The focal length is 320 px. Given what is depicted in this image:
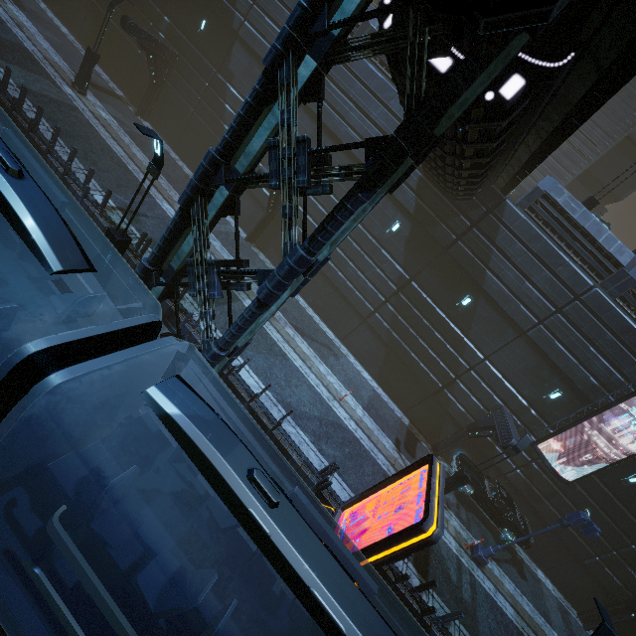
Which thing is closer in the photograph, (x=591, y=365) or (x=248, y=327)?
(x=248, y=327)

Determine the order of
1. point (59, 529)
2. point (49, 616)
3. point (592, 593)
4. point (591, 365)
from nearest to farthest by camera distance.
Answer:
1. point (59, 529)
2. point (49, 616)
3. point (591, 365)
4. point (592, 593)

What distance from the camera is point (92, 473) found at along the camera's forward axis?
445 centimetres

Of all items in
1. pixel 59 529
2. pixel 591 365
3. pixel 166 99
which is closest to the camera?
pixel 59 529

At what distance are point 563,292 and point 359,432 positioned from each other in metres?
12.1

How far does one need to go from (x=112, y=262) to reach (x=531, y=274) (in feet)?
59.2

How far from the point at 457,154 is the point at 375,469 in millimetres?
12685

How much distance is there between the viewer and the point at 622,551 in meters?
16.9

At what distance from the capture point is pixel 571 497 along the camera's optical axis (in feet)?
56.6

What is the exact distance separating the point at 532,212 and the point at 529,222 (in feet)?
2.72

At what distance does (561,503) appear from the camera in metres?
17.5

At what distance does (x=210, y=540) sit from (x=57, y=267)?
176 inches

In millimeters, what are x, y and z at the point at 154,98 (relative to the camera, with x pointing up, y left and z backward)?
(15106, 11269, -21922)

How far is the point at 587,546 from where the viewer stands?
17.5m

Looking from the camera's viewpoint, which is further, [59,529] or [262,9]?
[262,9]

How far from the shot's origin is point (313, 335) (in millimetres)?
18750

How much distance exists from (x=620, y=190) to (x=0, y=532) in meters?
36.8

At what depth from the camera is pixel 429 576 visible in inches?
482

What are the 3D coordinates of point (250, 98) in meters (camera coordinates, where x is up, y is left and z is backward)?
(3.89, 1.19, -5.65)

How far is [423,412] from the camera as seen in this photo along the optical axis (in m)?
19.6

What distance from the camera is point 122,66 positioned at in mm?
22922

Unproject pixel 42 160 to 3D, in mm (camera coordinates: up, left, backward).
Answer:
(6048, 10589, -12211)

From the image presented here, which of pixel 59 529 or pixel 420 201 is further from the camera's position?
pixel 420 201
